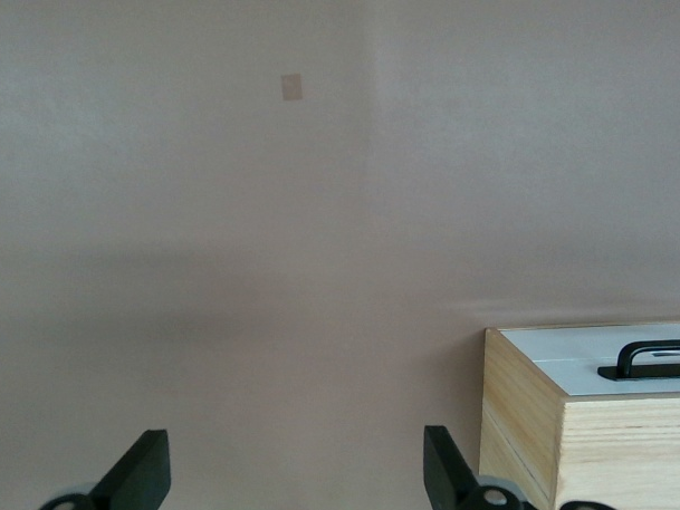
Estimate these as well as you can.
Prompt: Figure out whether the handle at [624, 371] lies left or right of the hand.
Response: right

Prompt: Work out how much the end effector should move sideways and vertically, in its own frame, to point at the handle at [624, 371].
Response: Go 0.315 m right and 0.063 m down.

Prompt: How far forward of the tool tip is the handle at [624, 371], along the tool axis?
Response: About 0.271 m, forward only.

